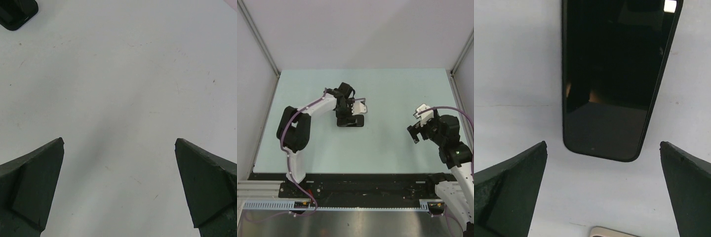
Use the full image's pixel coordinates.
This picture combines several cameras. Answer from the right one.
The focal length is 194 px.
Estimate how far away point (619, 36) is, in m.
0.13
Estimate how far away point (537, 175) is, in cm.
12.7
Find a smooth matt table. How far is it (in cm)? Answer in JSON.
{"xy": [495, 74], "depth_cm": 16.8}
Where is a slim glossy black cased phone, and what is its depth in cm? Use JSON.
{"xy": [611, 84], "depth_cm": 15.4}
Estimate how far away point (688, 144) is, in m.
0.18
